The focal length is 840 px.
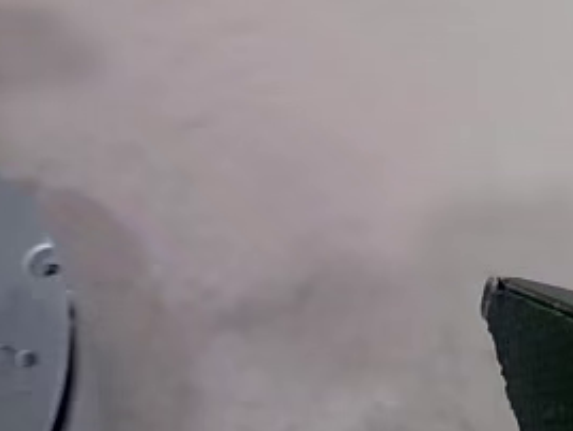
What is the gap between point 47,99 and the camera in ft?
0.62

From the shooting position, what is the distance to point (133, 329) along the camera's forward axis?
0.16 meters

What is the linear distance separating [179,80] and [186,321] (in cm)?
6.0

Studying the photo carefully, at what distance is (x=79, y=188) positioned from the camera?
0.578 feet

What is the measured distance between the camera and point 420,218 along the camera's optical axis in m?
0.17

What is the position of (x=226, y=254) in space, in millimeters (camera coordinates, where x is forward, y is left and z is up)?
(165, 12, -8)

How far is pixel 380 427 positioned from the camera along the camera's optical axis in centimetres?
14.5

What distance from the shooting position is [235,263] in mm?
164

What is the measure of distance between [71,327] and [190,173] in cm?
6.4

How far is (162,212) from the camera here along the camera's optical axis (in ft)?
0.56

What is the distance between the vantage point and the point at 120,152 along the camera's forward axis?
18.1 centimetres

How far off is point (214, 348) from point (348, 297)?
0.03 meters

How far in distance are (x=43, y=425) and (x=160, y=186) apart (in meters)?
0.07

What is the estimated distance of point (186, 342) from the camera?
0.16 meters

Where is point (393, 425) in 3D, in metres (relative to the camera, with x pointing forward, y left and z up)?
(0.145, -0.017, -0.035)

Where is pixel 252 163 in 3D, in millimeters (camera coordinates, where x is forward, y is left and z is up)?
(176, 7, 11)
